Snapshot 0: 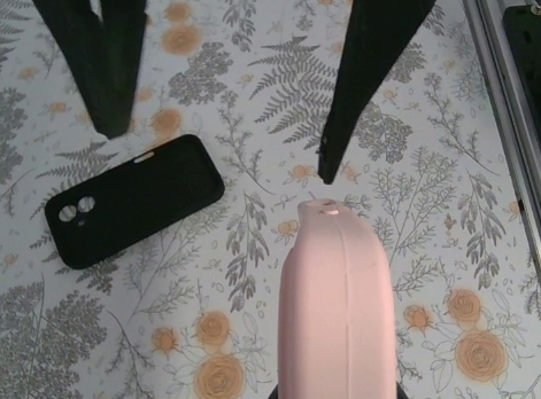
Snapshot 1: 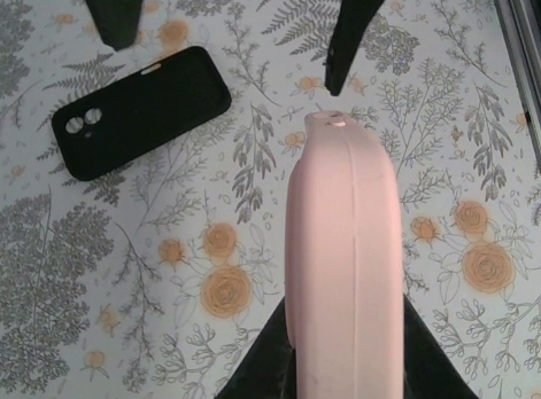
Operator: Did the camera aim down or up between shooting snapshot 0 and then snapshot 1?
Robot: down
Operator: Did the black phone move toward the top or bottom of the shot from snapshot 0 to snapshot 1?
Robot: top
